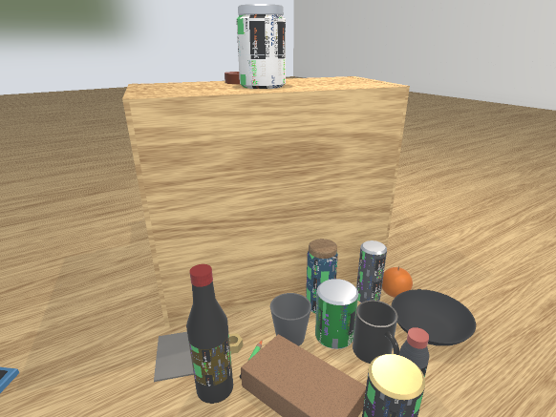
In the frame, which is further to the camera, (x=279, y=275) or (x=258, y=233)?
(x=279, y=275)

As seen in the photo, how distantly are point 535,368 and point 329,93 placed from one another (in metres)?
0.60

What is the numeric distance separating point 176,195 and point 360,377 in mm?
440

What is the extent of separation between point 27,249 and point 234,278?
25.98 inches

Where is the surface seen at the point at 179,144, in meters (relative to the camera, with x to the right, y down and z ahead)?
(-0.159, -0.103, 0.593)

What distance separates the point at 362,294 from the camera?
0.77 meters

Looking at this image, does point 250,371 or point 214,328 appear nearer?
point 214,328

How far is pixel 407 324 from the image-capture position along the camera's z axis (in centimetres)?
71.6

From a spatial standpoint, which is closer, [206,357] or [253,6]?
[206,357]

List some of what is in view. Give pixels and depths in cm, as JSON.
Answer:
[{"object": "can", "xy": [371, 270], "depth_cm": 73.7}, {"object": "jar", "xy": [261, 46], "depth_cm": 61.8}, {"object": "box", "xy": [304, 390], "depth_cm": 53.6}, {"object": "bowl", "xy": [435, 316], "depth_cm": 73.7}]

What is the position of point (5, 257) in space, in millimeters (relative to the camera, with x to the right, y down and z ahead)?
(-718, 129, 972)

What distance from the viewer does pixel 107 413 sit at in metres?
0.56

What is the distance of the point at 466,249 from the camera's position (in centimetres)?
98.2

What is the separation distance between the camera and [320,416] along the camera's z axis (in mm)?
498

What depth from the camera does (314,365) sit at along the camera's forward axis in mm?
577

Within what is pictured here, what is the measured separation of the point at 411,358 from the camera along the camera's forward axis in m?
0.54

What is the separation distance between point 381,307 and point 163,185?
0.44 metres

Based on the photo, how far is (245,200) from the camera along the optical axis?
668mm
